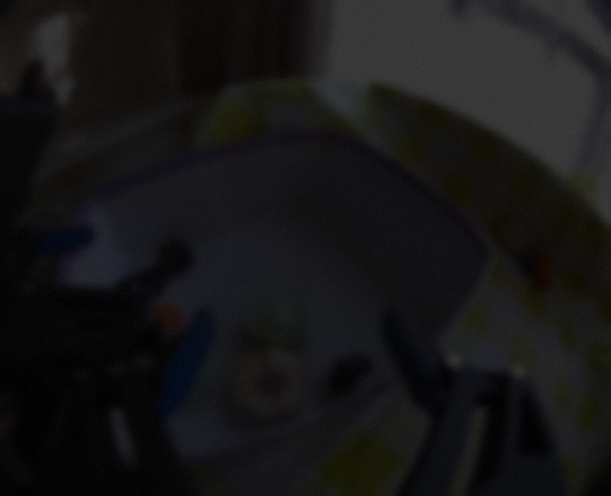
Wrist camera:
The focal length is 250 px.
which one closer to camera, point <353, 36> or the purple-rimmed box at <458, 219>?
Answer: The purple-rimmed box at <458, 219>
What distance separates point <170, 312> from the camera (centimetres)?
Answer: 20.7 cm
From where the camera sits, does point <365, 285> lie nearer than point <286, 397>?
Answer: Nope
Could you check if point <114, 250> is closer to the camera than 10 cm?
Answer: Nope
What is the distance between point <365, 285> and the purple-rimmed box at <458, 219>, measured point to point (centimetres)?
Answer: 12.8 cm
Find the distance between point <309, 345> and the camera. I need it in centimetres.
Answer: 22.7 cm
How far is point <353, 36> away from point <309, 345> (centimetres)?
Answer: 62.0 cm
